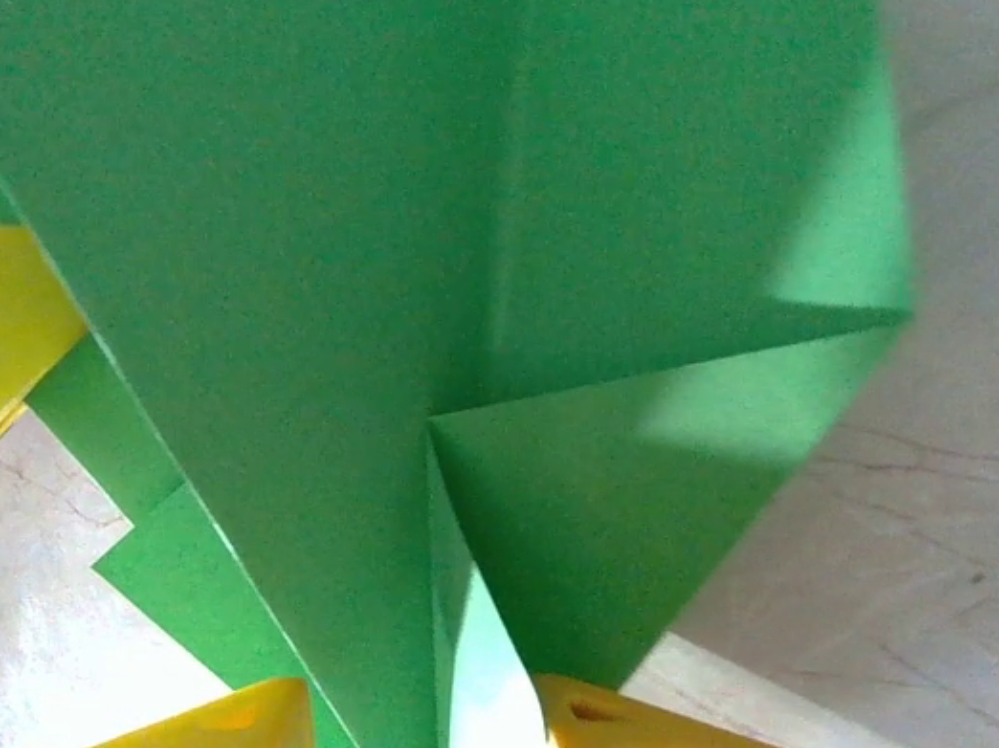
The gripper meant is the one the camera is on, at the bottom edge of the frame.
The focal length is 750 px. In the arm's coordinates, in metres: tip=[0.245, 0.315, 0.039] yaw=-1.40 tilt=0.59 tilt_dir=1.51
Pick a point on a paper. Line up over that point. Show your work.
Paper: pixel (567, 232)
Going straight down, the gripper lands at: (461, 665)
Error right in the image ≈ 0.009 m
Error up in the image ≈ 0.057 m
Image right, in the arm's axes = (cos(yaw), sin(yaw)) = (cos(-1.40), sin(-1.40)) = (0.170, -0.985)
Image up, in the arm's axes = (-sin(yaw), cos(yaw)) = (0.985, 0.170)
Move = error right × image right + error up × image up = 0.009 × (0.170, -0.985) + 0.057 × (0.985, 0.170) = (0.058, 0.001) m
Goal = tip + move = (0.245, 0.315) + (0.058, 0.001) = (0.303, 0.316) m
Distance to move = √(0.058² + 0.001²) = 0.058 m
Already lined up (within 0.02 m)? 0.058 ≥ 0.02, so no
